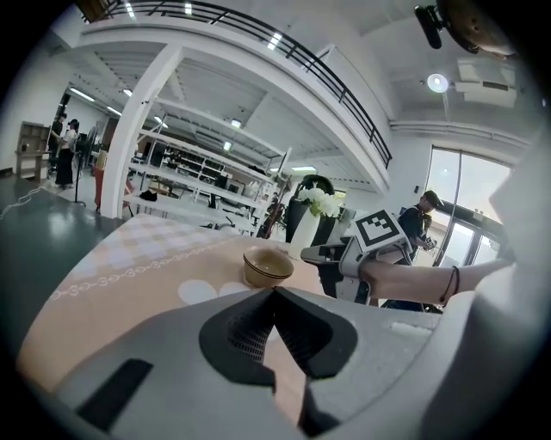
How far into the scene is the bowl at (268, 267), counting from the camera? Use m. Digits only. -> 0.33
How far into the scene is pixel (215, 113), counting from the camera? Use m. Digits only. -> 2.72
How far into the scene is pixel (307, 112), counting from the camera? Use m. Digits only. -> 1.57
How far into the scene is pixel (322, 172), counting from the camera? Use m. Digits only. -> 4.38
